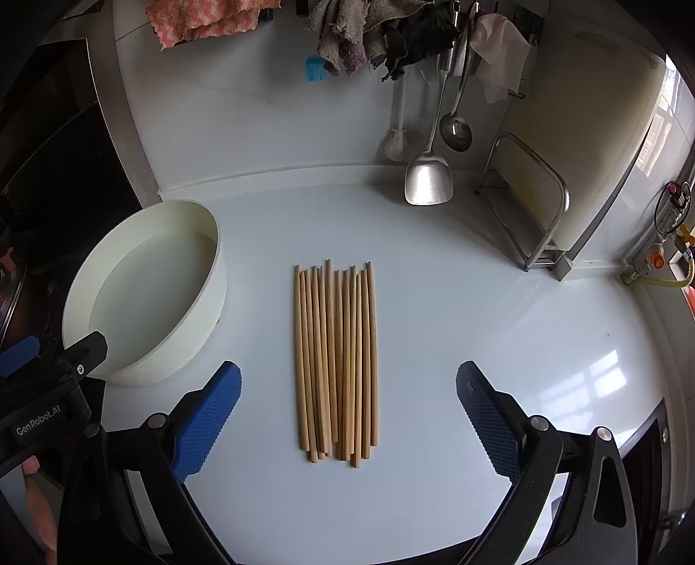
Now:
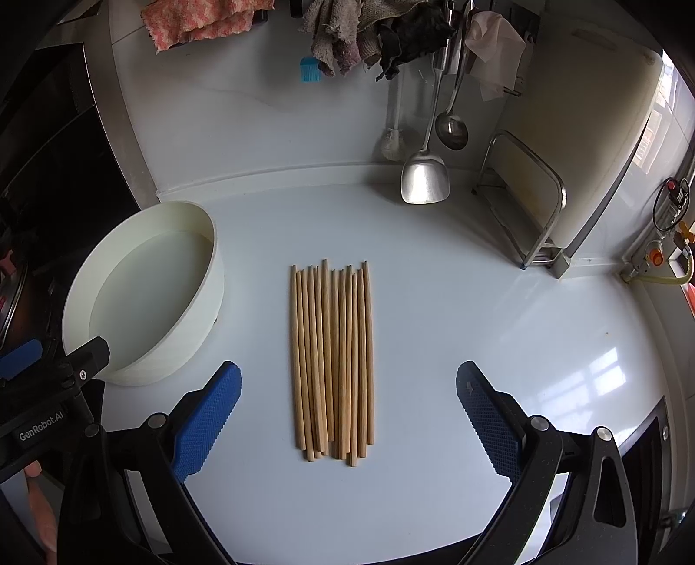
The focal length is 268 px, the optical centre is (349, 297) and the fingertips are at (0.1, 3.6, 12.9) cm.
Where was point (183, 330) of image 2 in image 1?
[184, 330]
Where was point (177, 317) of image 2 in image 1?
[179, 317]
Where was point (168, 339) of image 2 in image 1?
[169, 340]
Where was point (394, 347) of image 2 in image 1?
[400, 347]
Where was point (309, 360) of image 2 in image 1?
[313, 361]
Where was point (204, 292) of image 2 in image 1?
[207, 293]
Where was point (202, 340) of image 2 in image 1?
[204, 341]
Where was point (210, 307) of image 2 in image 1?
[212, 308]
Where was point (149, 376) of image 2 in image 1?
[149, 377]
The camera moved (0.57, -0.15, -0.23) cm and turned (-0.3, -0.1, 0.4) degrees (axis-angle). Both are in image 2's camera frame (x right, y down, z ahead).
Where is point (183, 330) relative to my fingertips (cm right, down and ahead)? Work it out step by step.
Same point in image 1: (184, 330)
Lens distortion: too large to triangulate
Estimated depth ≈ 23.3 cm
Right of the camera ≈ -16.9 cm
Down from the camera ≈ 3.3 cm
Offset = (right, down, depth) - fingertips = (-16.9, 3.3, 23.3) - (0.1, 3.6, 12.9) = (-17.0, -0.3, 10.4) cm
Between the fingers? no
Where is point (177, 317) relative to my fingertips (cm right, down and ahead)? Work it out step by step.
Same point in image 1: (179, 317)
Lens distortion: too large to triangulate
Estimated depth ≈ 28.7 cm
Right of the camera ≈ -21.6 cm
Down from the camera ≈ 2.5 cm
Offset = (right, down, depth) - fingertips = (-21.6, 2.5, 28.7) - (0.1, 3.6, 12.9) = (-21.7, -1.1, 15.8) cm
Between the fingers? no
